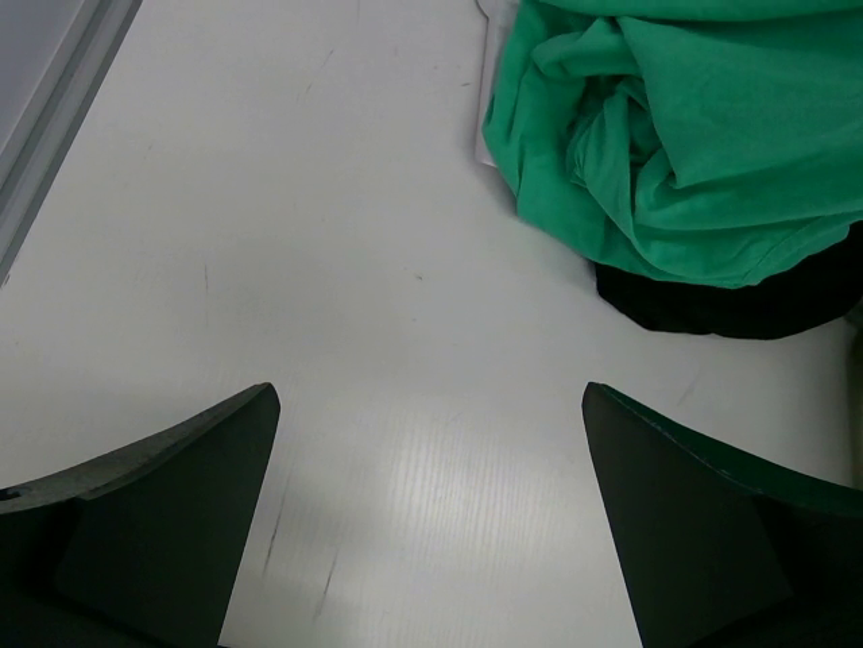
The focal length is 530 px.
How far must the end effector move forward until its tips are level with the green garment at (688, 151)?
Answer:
roughly 0.212 m
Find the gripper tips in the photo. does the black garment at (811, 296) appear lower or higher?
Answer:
higher
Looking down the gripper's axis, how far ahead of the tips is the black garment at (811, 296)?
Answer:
roughly 0.219 m
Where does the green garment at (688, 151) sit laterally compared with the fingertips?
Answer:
right by 0.159 m
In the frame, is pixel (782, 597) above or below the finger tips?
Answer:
below
